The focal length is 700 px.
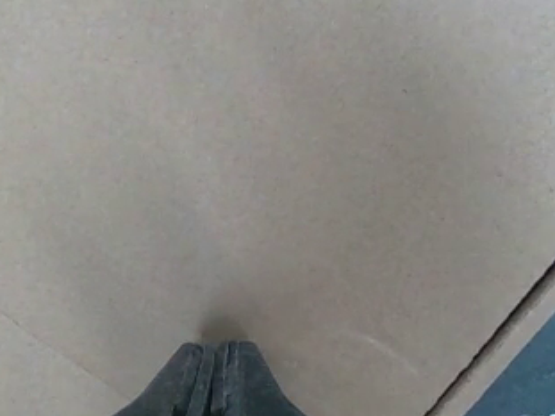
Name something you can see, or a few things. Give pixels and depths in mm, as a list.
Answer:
- cardboard (218, 74): 138 mm

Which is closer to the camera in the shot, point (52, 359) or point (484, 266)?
point (484, 266)

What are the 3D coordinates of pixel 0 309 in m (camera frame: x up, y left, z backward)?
(-0.023, 0.064, -0.158)

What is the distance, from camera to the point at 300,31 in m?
0.134

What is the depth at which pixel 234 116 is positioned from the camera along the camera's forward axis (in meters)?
0.139

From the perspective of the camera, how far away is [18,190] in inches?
5.93

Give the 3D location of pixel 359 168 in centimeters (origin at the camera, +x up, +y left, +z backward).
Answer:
(0.7, -1.6, -13.7)

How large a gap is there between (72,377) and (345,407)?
63 mm

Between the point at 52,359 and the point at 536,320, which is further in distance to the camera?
the point at 52,359

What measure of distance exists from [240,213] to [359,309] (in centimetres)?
3.1

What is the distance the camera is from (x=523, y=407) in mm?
201

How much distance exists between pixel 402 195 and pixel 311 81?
2.8 cm

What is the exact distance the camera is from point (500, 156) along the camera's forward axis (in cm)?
13.2

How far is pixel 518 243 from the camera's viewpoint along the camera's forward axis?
0.135 meters

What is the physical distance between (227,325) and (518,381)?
9.8 centimetres

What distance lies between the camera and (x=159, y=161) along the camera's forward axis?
0.472 ft

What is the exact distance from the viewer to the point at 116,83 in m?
0.142
